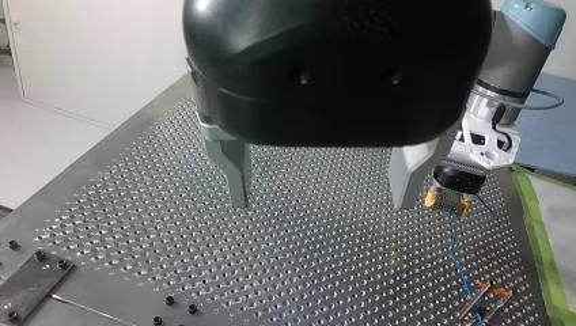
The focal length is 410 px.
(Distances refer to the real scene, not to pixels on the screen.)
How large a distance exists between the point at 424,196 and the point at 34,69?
5.708 feet

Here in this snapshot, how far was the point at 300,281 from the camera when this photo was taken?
581 mm

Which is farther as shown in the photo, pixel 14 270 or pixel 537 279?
pixel 537 279

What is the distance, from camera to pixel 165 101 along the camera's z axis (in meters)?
0.878

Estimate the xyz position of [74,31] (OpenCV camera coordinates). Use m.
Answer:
(-0.859, -0.566, 1.628)

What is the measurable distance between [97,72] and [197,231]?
1.378 meters

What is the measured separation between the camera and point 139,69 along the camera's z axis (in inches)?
64.92

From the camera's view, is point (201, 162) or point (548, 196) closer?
point (201, 162)

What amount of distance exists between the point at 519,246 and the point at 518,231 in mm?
46

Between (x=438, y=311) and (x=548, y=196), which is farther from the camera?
(x=548, y=196)

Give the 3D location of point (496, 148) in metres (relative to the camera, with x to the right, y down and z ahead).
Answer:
(0.268, -0.036, 0.544)

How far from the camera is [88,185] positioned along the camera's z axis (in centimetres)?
63.4

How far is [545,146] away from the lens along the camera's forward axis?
3.561ft

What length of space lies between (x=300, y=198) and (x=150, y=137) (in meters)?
0.302

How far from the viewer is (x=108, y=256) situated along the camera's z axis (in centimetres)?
54.3

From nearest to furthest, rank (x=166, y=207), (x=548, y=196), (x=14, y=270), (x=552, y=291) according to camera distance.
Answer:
1. (x=14, y=270)
2. (x=166, y=207)
3. (x=552, y=291)
4. (x=548, y=196)

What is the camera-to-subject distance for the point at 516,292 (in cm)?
66.3

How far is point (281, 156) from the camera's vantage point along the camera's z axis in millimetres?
816

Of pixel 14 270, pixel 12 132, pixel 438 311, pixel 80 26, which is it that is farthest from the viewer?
pixel 12 132

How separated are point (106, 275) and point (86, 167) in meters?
0.221

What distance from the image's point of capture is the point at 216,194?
0.684 meters

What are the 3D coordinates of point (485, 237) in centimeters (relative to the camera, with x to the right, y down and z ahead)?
(35.4, 11.2, 76.0)

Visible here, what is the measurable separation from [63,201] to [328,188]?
433 mm
